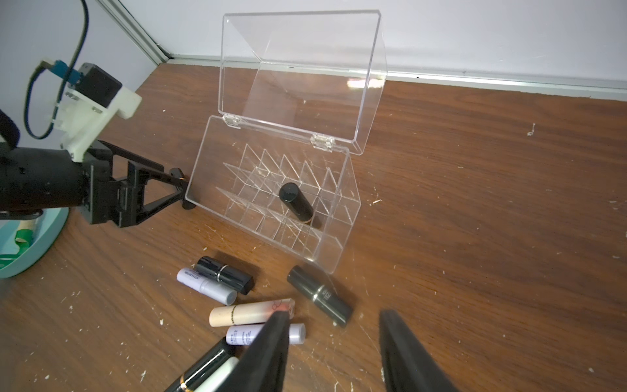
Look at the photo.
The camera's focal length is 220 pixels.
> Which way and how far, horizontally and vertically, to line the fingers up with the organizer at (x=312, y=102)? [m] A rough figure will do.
Left by 0.02 meters; up by 0.05 meters
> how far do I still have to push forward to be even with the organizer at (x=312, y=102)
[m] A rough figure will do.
0.34 meters
